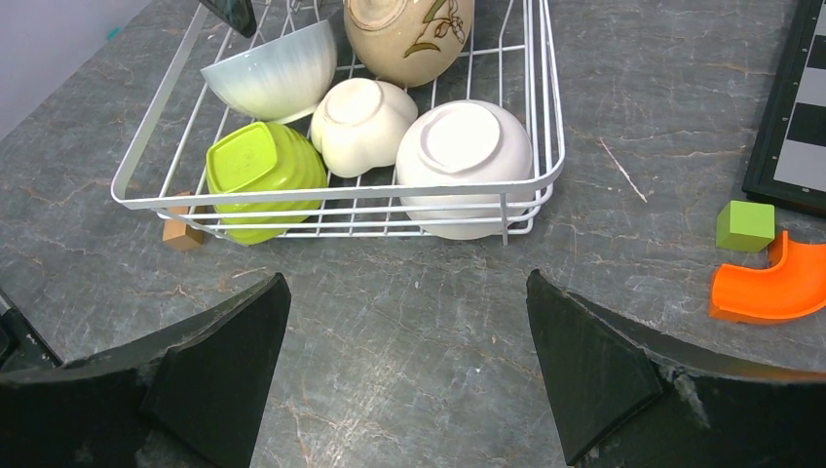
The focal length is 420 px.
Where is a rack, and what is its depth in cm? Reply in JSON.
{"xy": [506, 70], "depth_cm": 41.2}
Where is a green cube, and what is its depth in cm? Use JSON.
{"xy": [744, 218], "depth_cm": 27.3}
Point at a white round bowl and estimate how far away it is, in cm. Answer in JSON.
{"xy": [365, 114], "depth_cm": 34.1}
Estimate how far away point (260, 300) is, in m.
0.12
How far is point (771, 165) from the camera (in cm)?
28.8
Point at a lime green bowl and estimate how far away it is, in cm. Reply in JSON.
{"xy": [262, 160], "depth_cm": 33.3}
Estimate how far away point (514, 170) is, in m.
0.28
